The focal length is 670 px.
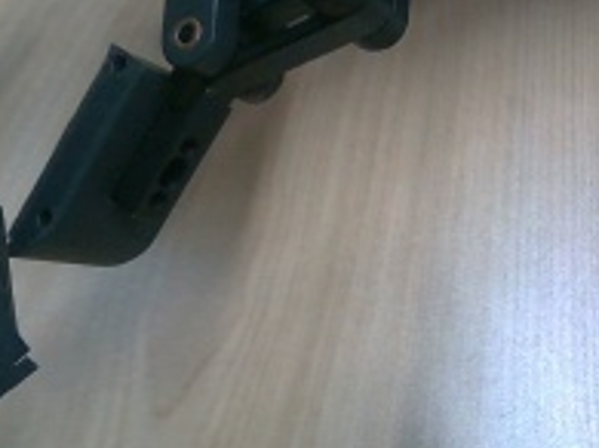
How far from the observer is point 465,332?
167 mm

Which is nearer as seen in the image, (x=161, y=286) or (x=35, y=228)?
(x=35, y=228)

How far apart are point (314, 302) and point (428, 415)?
39mm

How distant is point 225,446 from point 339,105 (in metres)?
0.105

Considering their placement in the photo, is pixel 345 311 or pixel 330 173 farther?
pixel 330 173

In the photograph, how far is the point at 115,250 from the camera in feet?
0.374

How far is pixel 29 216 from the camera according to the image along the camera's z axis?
0.344 ft

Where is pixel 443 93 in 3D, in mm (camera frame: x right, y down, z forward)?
(44, -40, 206)

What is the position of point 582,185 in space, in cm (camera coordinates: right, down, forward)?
(7.8, -1.1, 18.8)

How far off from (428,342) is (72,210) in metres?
0.097

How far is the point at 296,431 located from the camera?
6.10 inches

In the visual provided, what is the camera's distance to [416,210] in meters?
0.185

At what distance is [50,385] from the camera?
0.529 ft

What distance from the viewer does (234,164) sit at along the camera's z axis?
19.4 centimetres

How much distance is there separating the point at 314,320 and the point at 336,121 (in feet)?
0.211

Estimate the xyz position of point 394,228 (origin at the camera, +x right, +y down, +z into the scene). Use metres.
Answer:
(0.025, 0.001, 0.182)

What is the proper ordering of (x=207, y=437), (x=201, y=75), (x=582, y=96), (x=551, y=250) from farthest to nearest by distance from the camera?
(x=582, y=96) > (x=551, y=250) > (x=207, y=437) > (x=201, y=75)

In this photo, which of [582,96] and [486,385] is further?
[582,96]

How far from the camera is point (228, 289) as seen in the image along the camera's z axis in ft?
0.570

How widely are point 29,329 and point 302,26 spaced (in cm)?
11.5

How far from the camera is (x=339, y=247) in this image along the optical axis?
0.179 m

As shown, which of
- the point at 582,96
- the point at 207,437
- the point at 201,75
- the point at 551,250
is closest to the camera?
the point at 201,75

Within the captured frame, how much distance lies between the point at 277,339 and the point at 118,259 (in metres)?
0.061
